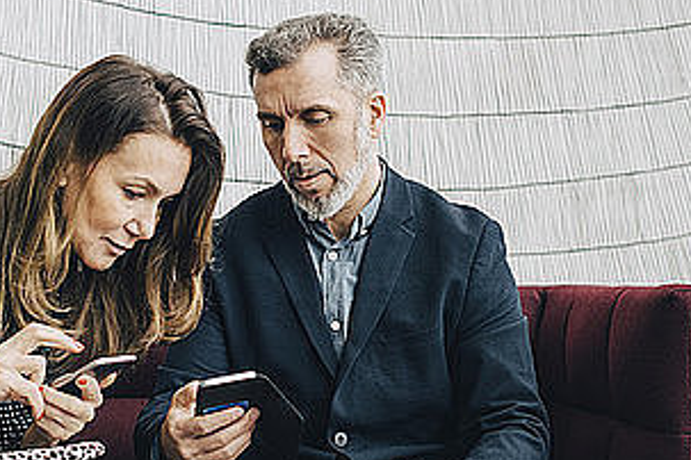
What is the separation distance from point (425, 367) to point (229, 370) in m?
0.33

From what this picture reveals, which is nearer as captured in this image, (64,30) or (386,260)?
(386,260)

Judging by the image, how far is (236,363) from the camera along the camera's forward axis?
224 cm

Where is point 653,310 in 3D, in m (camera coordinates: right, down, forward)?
(0.47, 0.12, 2.06)

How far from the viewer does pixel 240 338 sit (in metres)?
2.24

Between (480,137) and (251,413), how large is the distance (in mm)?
1130

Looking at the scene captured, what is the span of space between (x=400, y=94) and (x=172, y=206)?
931 millimetres

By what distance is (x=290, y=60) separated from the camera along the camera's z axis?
2226 millimetres

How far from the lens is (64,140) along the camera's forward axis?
1.96 meters

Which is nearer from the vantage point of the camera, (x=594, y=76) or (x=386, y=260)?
(x=386, y=260)

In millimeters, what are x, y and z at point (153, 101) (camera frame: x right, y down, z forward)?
(-285, -192, 2004)

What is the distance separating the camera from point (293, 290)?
7.31 feet

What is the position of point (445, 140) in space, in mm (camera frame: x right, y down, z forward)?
(217, -195, 2938)

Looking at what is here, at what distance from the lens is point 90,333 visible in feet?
6.77

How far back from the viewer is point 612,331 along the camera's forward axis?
7.03ft

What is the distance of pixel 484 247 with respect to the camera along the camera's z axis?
2267mm

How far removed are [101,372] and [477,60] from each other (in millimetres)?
1345

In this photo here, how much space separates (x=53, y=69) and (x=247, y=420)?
1.09m

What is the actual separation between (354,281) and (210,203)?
11.6 inches

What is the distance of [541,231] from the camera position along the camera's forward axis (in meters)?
2.95

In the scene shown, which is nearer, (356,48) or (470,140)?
(356,48)
